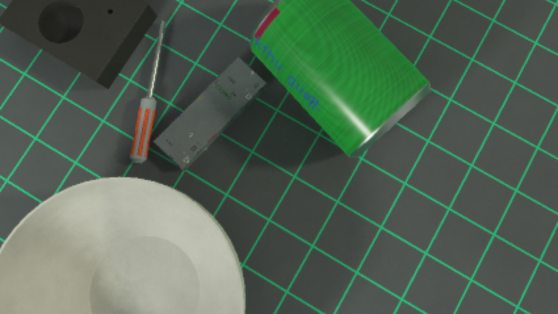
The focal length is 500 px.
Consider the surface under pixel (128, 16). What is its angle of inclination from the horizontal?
About 1 deg.
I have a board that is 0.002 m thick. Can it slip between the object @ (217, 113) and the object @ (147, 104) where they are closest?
Yes.
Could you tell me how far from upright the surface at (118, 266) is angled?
About 90 deg.
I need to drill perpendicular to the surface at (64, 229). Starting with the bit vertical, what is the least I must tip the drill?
About 55 deg.
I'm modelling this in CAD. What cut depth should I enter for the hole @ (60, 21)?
About 0.012 m.
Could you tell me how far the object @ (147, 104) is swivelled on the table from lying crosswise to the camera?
About 82 deg.
